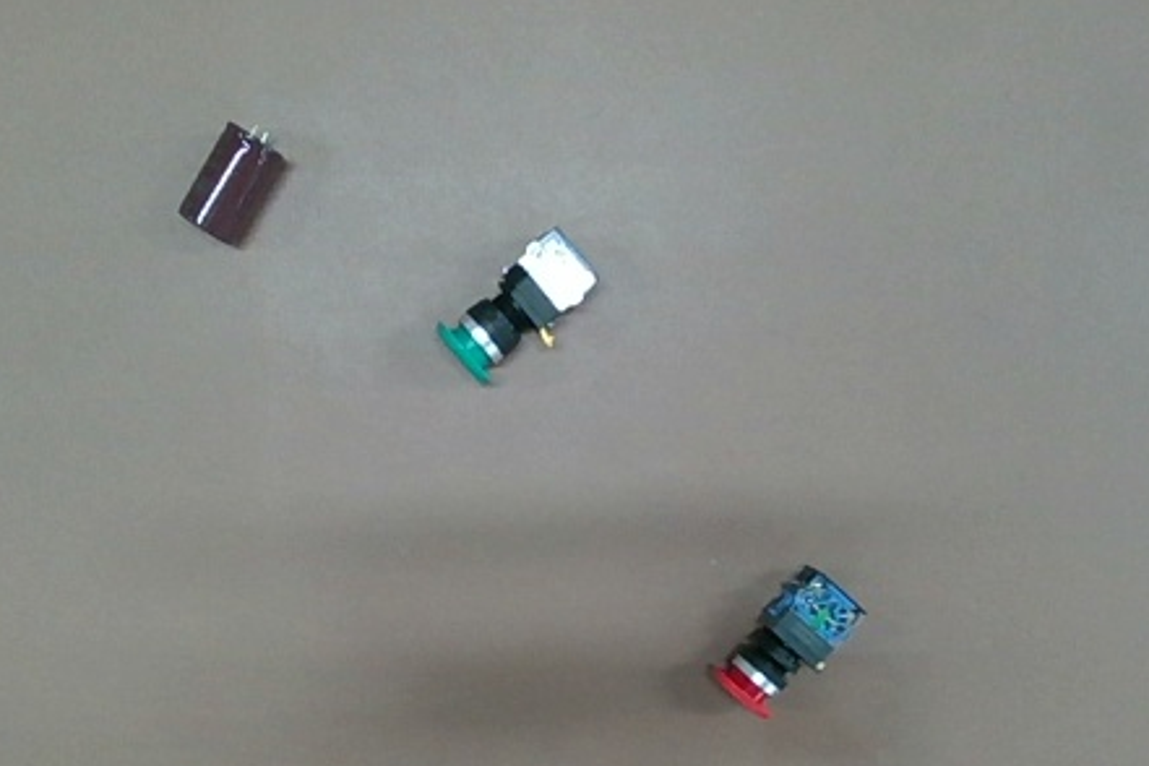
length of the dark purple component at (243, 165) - 0.05 metres
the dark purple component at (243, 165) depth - 0.48 metres
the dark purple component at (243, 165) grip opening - 0.03 metres
